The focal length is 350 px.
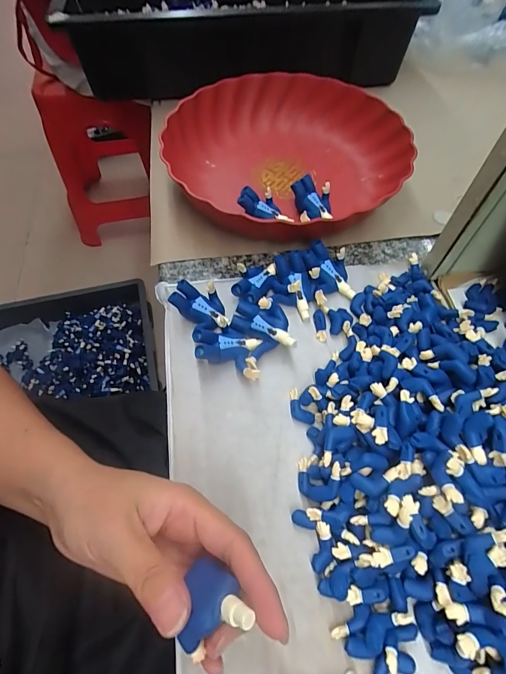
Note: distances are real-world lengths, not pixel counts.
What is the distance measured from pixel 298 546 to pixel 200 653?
0.079 m

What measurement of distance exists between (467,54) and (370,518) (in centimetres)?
61.0

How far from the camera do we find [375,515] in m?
0.200

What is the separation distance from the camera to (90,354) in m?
0.946

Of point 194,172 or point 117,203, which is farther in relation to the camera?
point 117,203

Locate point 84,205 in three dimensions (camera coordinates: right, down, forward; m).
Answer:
(-0.614, -0.479, 1.271)

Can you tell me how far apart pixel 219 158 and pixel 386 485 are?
1.223ft

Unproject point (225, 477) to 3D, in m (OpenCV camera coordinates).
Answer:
(-0.018, 0.095, 0.235)

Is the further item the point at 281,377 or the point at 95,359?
the point at 95,359

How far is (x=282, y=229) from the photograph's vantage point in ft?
0.973

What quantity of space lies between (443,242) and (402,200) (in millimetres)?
92

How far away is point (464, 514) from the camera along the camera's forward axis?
18.9cm

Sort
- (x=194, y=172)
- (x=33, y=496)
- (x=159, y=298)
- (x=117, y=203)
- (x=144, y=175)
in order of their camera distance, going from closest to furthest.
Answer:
1. (x=33, y=496)
2. (x=159, y=298)
3. (x=194, y=172)
4. (x=117, y=203)
5. (x=144, y=175)

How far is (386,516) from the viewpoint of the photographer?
198 mm

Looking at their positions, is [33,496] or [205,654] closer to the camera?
[205,654]

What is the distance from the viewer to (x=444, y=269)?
29.0cm

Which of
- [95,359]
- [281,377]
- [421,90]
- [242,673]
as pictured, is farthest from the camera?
[95,359]

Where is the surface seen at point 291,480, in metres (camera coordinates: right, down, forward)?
(0.026, 0.096, 0.234)

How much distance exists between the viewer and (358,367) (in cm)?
25.8

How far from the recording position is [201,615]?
0.479 feet

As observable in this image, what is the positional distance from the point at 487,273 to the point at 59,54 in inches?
41.62

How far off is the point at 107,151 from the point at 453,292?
5.202ft

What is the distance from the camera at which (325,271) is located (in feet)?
0.976
